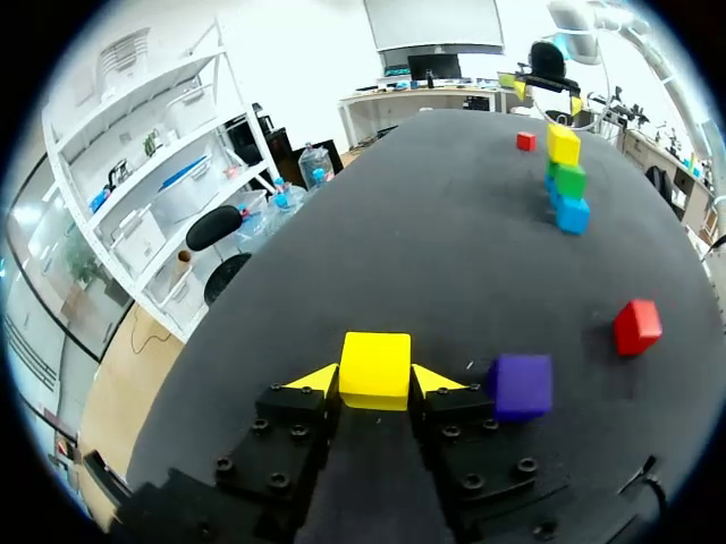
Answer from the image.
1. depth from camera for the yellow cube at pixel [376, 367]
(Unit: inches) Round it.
Looks like 4 in.
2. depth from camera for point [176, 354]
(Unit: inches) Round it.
Looks like 46 in.
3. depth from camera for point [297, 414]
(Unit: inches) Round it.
Looks like 3 in.
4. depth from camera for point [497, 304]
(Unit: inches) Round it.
Looks like 6 in.
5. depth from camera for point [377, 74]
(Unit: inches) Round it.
Looks like 100 in.
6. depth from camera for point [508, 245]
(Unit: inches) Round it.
Looks like 7 in.
